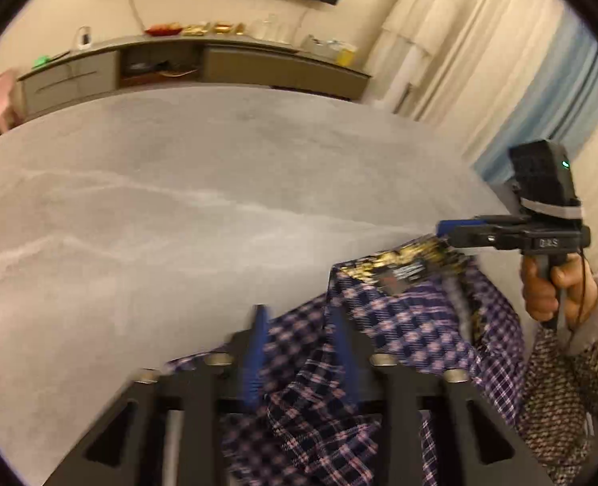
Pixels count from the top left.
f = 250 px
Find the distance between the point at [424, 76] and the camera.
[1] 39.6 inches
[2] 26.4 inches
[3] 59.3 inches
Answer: 3
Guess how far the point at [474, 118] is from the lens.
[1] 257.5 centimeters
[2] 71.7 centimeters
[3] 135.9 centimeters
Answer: 3
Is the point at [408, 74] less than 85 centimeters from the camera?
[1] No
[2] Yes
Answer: 1
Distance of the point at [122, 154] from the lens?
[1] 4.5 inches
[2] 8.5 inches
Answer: 2
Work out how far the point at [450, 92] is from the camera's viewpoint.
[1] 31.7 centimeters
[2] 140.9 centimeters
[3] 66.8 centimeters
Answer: 2
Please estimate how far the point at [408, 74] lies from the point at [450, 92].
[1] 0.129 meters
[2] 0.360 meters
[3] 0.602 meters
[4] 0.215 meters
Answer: 2
